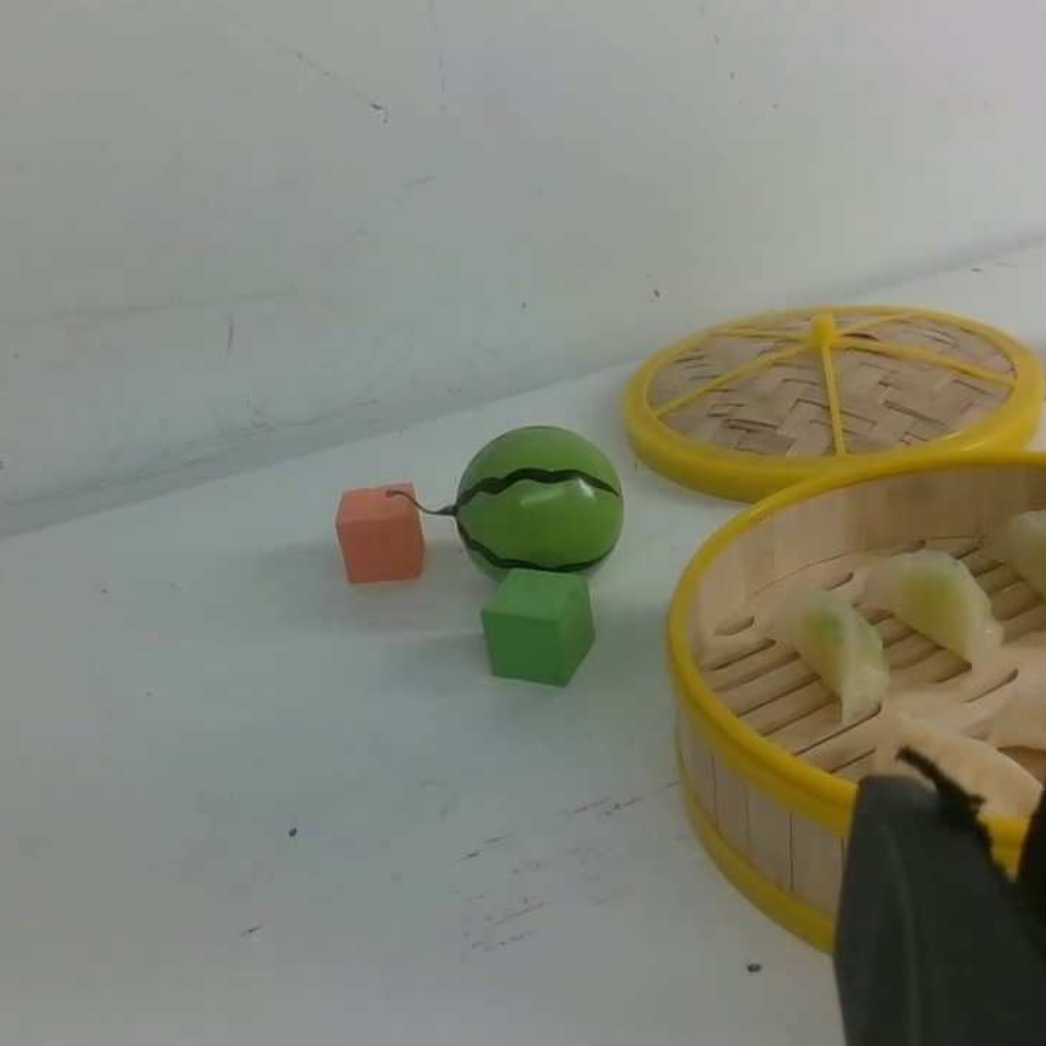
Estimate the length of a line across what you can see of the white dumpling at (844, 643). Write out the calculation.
Real size ≈ 2.5 cm
Edge pixels: (813, 670), (869, 623)
Size in the image = √((869 - 813)² + (670 - 623)²) = 73 px
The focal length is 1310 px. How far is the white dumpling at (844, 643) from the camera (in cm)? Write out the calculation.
Depth = focal length × real size / size in the image = 1310 × 2.5 / 73 = 44.9 cm
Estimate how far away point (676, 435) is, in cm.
66.9
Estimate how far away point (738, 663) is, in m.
0.482
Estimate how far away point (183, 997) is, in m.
0.425
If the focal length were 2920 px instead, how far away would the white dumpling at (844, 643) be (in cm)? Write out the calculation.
Depth = focal length × real size / size in the image = 2920 × 2.5 / 73 = 100.0 cm
